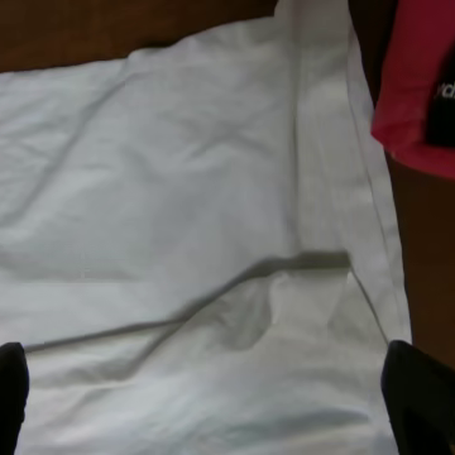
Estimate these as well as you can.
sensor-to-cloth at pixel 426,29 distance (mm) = 238
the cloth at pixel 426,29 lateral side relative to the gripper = right
